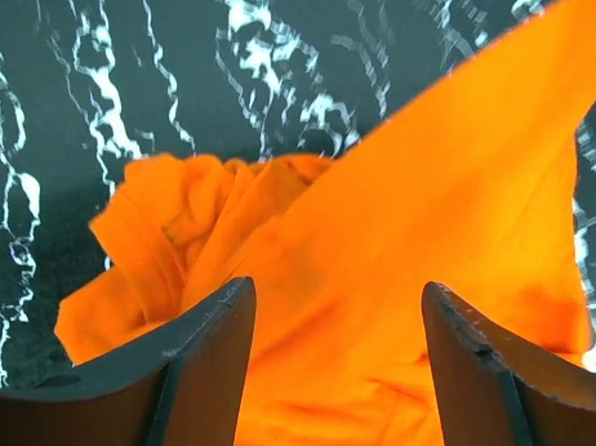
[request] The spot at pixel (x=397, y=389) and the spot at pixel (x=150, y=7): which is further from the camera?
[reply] spot at pixel (x=150, y=7)
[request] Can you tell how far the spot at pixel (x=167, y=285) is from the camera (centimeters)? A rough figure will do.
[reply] 23
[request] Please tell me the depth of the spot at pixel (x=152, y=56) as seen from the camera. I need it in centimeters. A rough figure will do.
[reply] 33
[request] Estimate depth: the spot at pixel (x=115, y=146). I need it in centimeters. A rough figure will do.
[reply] 31
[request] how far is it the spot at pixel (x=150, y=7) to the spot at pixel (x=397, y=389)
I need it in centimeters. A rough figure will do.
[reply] 29
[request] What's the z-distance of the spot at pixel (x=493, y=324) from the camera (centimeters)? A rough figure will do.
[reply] 11
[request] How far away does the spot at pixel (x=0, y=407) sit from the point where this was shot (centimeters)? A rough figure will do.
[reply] 4
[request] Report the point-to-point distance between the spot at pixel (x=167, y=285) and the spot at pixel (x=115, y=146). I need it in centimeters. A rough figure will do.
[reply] 13
